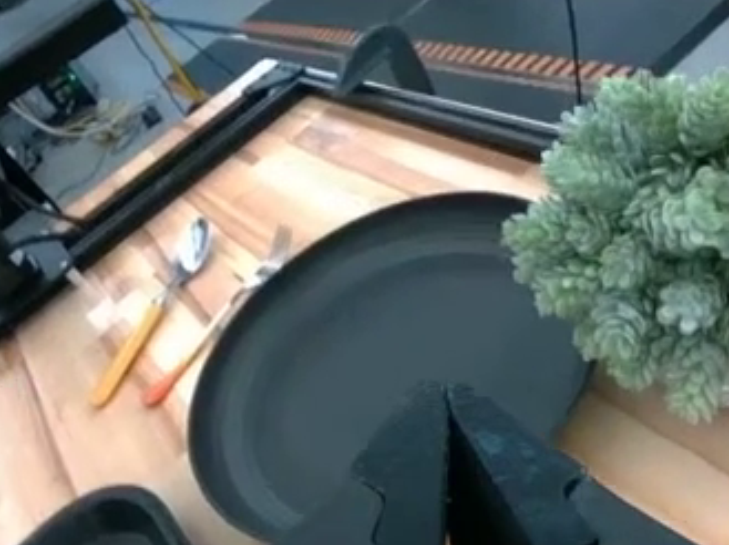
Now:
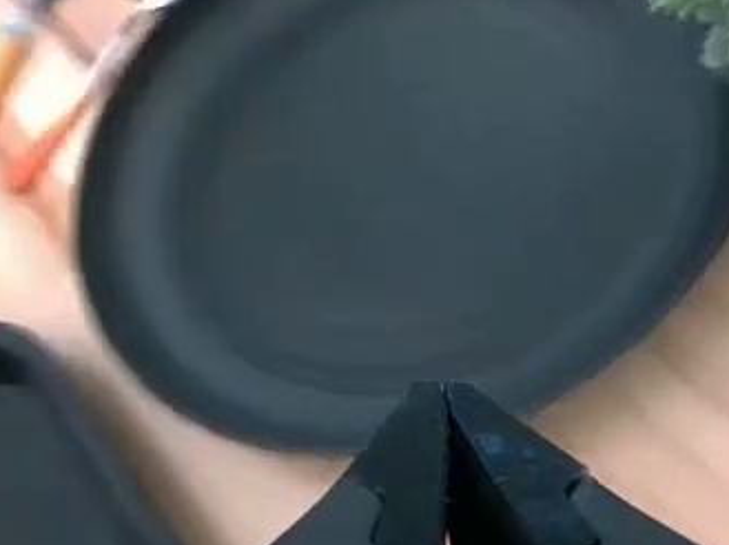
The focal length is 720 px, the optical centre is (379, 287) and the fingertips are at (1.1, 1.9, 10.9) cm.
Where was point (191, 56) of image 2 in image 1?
[273, 314]
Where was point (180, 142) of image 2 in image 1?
[261, 371]
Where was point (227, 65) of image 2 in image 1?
[295, 320]
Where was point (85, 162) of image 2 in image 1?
[197, 385]
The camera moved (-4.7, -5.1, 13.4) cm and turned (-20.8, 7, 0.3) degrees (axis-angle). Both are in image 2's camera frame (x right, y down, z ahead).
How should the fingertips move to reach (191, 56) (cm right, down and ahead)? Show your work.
Match in image 1: (273, 314)
Lens distortion: small, but there's too little parallax to triangulate reliably
Depth ≈ 32.1 cm
Right of the camera = (x − centre x) × depth ÷ focal length = (191 − 379) × 32.1 ÷ 720 = -8.4 cm
Down from the camera = (y − centre y) × depth ÷ focal length = (56 − 287) × 32.1 ÷ 720 = -10.3 cm
From the fingertips = (right, down, depth) − fingertips = (-8.4, -10.3, 32.1) − (1.1, 1.9, 10.9) = (-9.5, -12.2, 21.2) cm
Between the fingers? no
